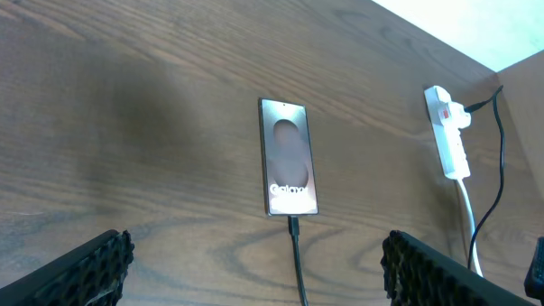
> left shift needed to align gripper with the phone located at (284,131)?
no
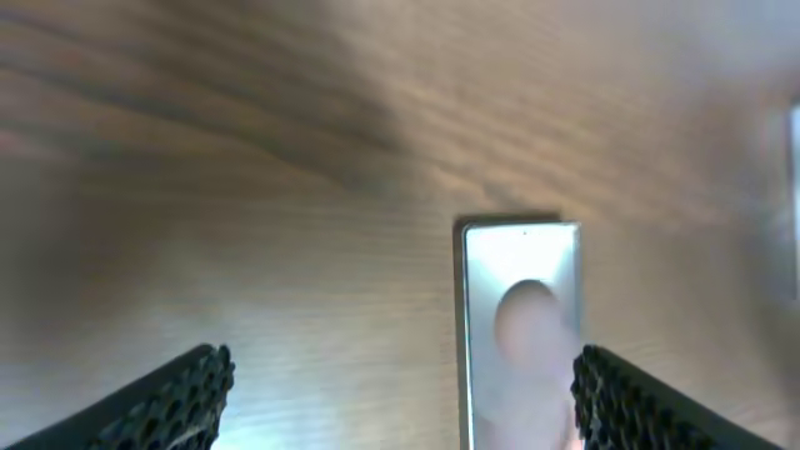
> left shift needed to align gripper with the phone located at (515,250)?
no
